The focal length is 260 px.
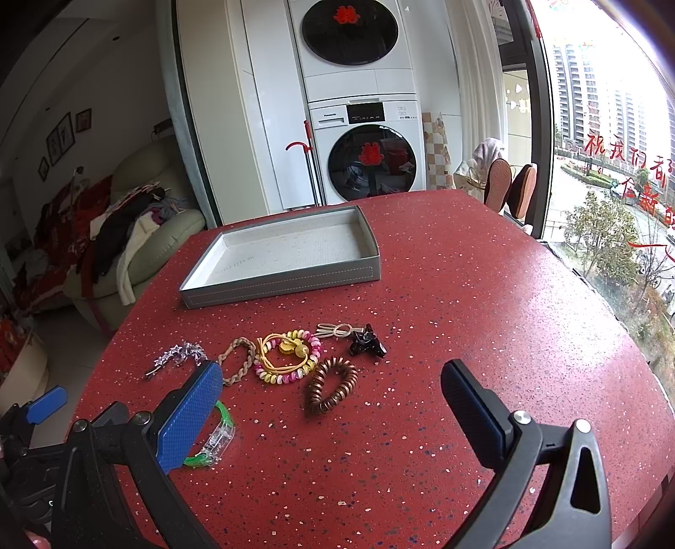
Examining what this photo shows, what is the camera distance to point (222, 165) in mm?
1053

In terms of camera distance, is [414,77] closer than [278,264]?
No

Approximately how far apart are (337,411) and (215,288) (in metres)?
0.235

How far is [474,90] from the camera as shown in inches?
33.49

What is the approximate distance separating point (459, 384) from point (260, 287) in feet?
0.955

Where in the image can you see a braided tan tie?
(241, 359)

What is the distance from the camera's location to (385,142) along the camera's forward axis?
122.6 cm

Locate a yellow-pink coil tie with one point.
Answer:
(287, 355)

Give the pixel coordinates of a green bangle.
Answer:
[215,439]

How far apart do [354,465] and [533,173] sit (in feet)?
3.804

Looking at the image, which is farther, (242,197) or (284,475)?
(242,197)

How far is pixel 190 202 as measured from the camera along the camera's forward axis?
130.7 centimetres

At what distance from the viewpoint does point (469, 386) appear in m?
0.079

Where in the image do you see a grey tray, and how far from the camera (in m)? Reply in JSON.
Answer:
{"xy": [283, 281], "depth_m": 0.332}

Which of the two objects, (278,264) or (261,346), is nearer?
(261,346)

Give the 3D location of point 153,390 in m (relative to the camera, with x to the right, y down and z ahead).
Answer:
(-0.208, 0.120, 0.235)

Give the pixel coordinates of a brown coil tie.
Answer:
(332, 384)

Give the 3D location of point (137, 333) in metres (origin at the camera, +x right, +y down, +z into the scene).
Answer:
(-0.315, 0.074, 0.334)

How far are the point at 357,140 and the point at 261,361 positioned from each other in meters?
1.327

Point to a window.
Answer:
[612,169]

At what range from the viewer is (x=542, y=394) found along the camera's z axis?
6.29 inches

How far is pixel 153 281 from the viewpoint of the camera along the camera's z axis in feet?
1.541

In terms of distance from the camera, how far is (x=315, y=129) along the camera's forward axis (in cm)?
119.6
